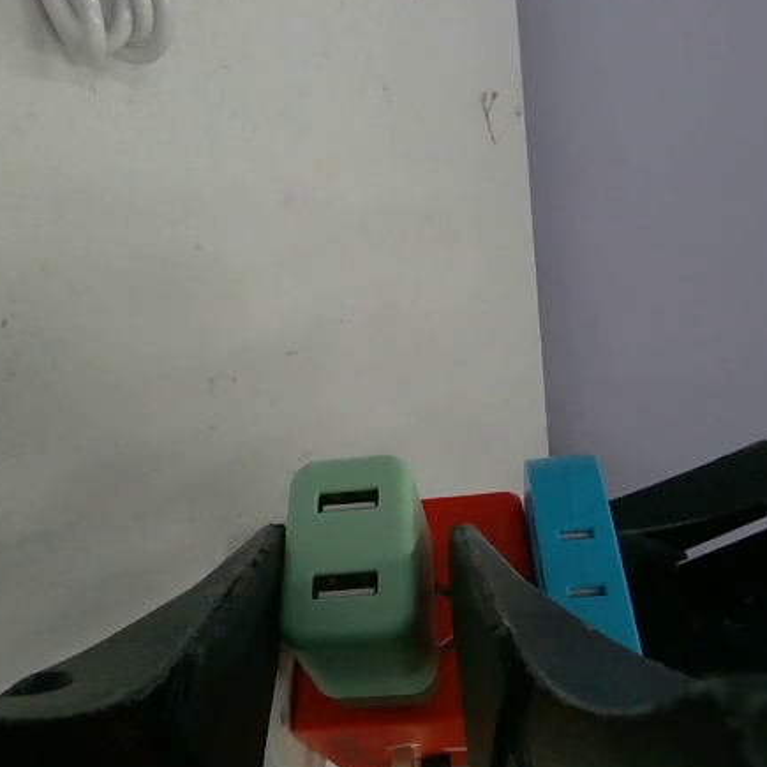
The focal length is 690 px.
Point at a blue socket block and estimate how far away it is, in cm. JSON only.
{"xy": [579, 563], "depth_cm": 14.4}
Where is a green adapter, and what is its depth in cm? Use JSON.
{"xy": [358, 610], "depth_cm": 12.6}
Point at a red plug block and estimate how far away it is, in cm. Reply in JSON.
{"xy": [358, 737], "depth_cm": 15.8}
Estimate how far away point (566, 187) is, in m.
0.73
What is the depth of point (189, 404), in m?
0.32
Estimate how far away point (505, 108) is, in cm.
63.8
